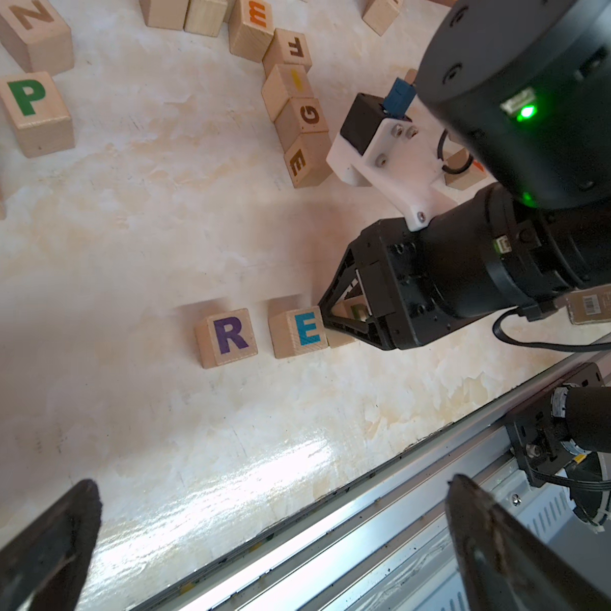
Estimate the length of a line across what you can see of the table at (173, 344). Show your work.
True size ~ 36.4 cm
Edges: (173, 32), (173, 582)
Apparent size = 582 - 32 = 550 px
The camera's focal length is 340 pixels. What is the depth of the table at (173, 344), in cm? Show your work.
Distance = focal length * true size / apparent size = 340 * 36.4 / 550 = 22.5 cm
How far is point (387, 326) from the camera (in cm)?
19.4
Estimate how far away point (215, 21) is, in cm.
28.0
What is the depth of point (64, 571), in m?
0.082
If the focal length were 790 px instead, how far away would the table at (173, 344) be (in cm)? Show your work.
Distance = focal length * true size / apparent size = 790 * 36.4 / 550 = 52.3 cm
